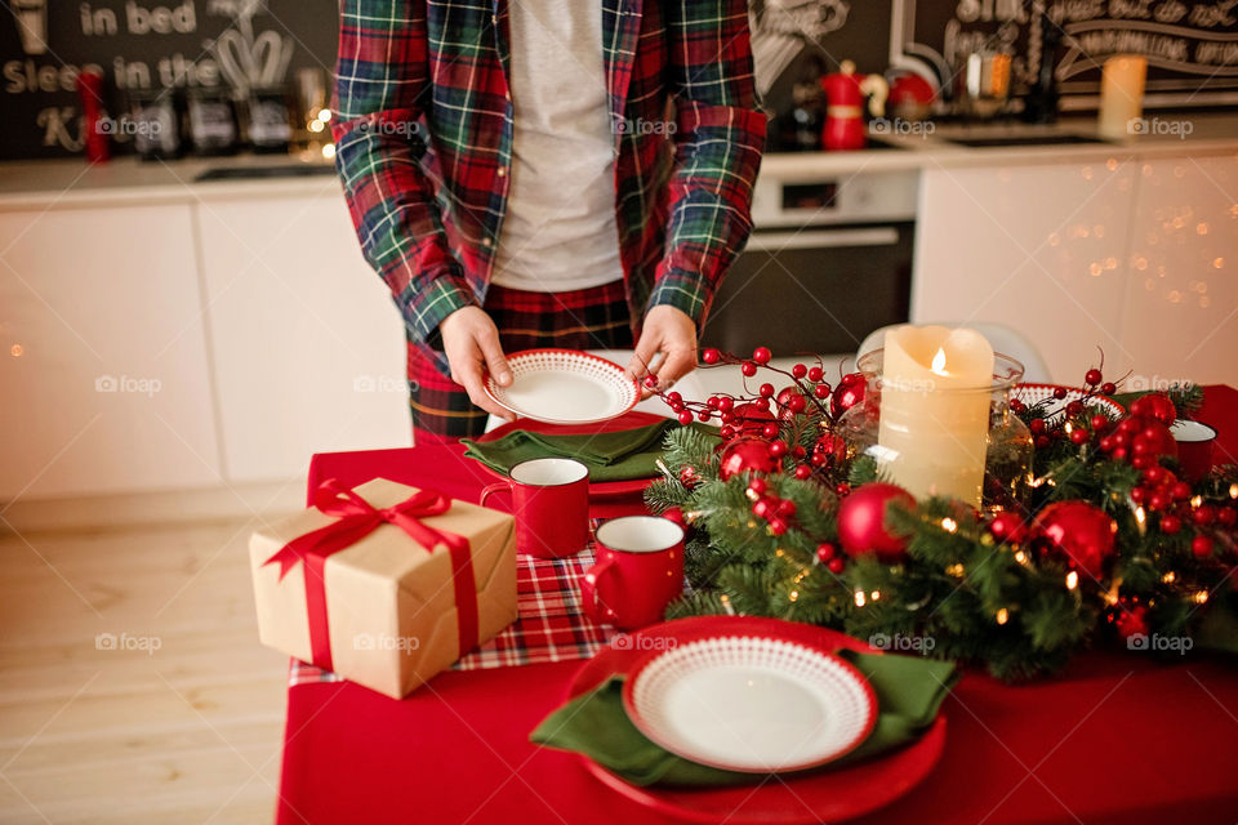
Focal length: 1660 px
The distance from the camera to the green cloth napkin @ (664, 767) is 4.4 ft.
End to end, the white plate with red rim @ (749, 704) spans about 0.7 ft.
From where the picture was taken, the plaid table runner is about 5.2 ft away.
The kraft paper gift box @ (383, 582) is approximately 0.6 ft in width.
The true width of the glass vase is 0.6 ft.
